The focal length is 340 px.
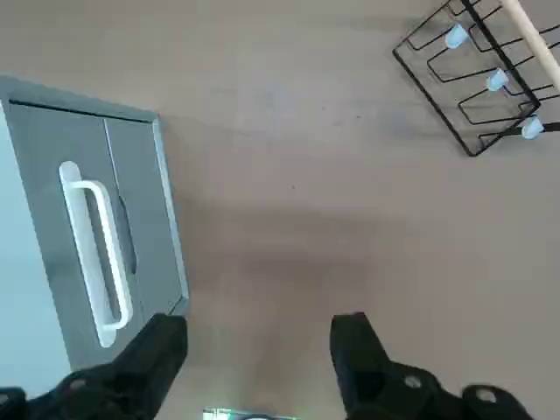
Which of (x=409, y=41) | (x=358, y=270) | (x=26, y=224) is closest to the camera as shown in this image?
(x=26, y=224)

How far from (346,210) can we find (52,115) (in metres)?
0.448

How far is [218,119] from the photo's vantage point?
1.905ft

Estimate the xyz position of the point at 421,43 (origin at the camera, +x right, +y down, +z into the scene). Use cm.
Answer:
(22.6, -27.8, 54.7)

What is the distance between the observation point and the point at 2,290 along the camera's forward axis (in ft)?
0.980

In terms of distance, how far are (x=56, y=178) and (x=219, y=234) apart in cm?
32.1

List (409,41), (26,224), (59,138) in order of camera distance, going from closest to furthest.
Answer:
(26,224)
(59,138)
(409,41)

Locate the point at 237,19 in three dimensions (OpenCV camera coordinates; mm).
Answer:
(-74, -317, 548)

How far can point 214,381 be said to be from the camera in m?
0.682

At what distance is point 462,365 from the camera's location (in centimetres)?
66.1

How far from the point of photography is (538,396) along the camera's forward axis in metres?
0.671

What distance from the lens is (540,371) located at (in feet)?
2.166

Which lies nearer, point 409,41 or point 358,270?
point 409,41

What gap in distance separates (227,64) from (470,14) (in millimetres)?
397

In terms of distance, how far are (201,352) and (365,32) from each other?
653mm

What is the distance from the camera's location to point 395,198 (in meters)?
0.599

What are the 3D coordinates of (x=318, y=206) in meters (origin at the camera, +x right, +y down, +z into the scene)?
(0.063, -0.014, 0.606)

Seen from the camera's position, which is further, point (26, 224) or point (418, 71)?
point (418, 71)

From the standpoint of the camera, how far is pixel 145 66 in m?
0.566

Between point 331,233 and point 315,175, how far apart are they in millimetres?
109

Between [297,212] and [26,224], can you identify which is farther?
[297,212]

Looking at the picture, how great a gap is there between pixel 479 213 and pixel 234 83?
484 mm

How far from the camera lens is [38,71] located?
57.2cm
